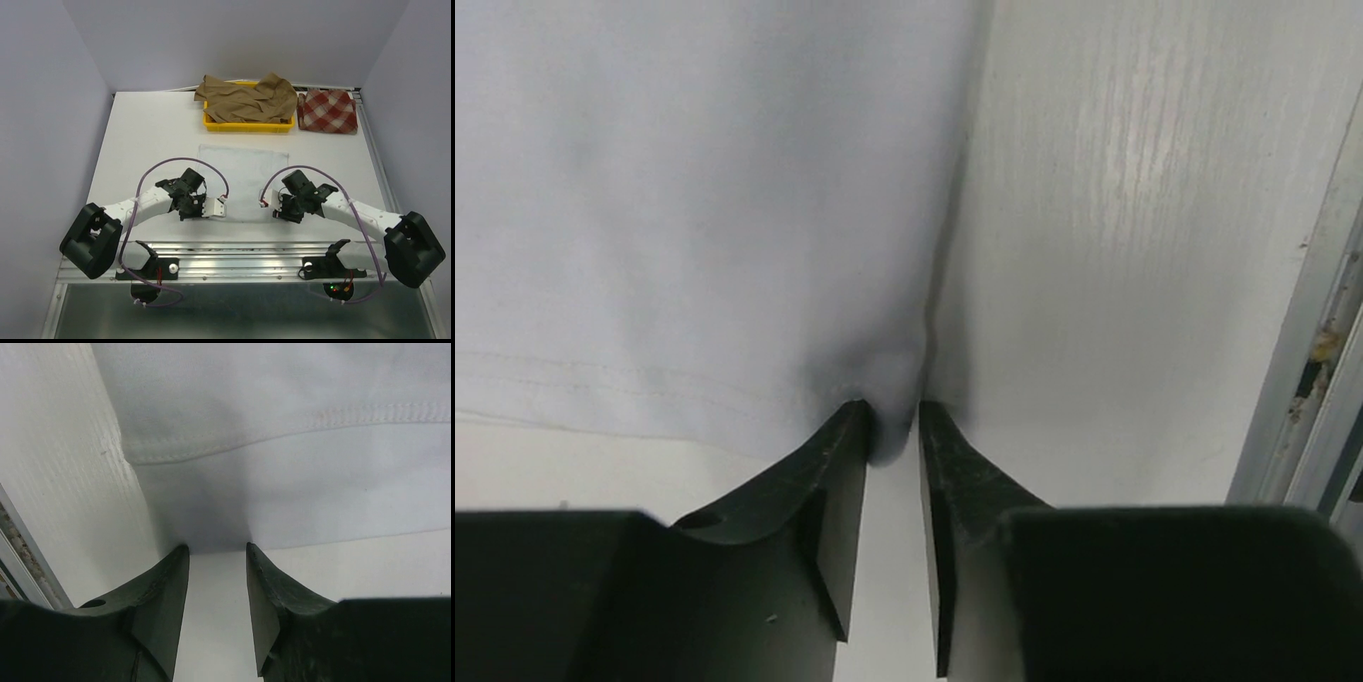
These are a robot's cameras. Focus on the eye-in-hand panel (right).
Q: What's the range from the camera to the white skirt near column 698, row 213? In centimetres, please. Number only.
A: 12.4
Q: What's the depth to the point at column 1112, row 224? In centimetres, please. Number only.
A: 11.6
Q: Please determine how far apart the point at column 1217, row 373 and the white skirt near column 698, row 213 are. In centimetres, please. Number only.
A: 12.6
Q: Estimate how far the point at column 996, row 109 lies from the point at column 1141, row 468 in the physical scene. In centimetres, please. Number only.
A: 9.9
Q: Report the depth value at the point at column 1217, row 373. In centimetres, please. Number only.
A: 13.1
